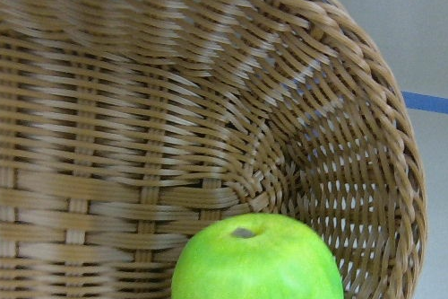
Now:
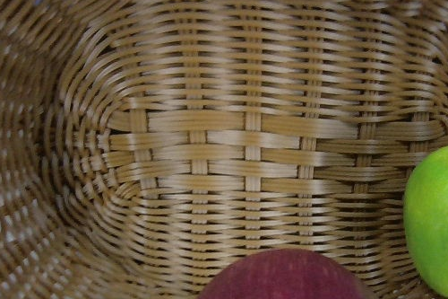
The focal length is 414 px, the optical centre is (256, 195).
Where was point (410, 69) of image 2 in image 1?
[201, 133]
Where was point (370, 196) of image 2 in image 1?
[154, 265]
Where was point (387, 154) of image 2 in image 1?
[174, 221]
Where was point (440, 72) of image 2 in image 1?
[234, 138]
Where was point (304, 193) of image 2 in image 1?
[72, 260]
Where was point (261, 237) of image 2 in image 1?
out of view
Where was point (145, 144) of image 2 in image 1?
out of view
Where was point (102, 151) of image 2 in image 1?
out of view
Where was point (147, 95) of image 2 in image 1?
out of view
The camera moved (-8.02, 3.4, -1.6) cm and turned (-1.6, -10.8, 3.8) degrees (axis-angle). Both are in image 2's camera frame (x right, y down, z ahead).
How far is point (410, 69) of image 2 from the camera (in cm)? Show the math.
Same point in image 1: (201, 133)
Lens distortion: small
Corrected for the turn = (201, 133) rotated by (1.6, 10.8, -3.8) degrees = (275, 123)
Parallax in x = 275 - 410 = -135 px
Pixels from centre = 275 - 256 = 19 px
Depth = (focal length * move right - pixels from centre * move ahead) / parallax = (414 * (-8.02) - 19 * (-1.6)) / (-135) = (-3320.28 - (-30.4)) / (-135) = -3289.88 / (-135) = 24.4 cm
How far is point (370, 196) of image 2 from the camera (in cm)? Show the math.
Same point in image 1: (154, 265)
Lens distortion: small
Corrected for the turn = (154, 265) rotated by (1.6, 10.8, -3.8) degrees = (239, 255)
Parallax in x = 239 - 370 = -131 px
Pixels from centre = 239 - 256 = -17 px
Depth = (focal length * move right - pixels from centre * move ahead) / parallax = (414 * (-8.02) - (-17) * (-1.6)) / (-131) = (-3320.28 - 27.2) / (-131) = -3347.48 / (-131) = 25.6 cm
